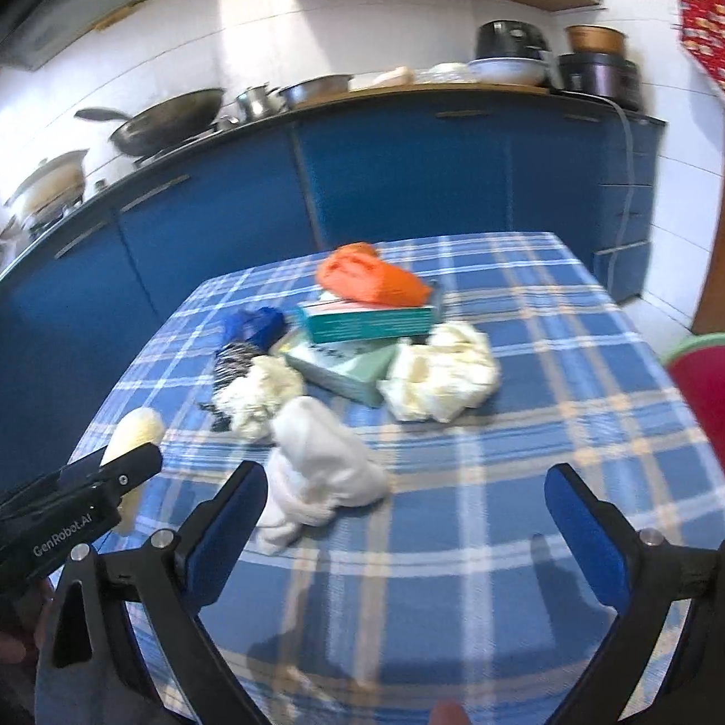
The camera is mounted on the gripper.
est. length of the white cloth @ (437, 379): 6.8 centimetres
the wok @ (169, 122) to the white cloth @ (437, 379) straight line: 84.6 centimetres
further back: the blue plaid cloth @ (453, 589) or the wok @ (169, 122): The wok
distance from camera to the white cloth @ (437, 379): 19.6 centimetres
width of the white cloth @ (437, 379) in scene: 4.6 centimetres
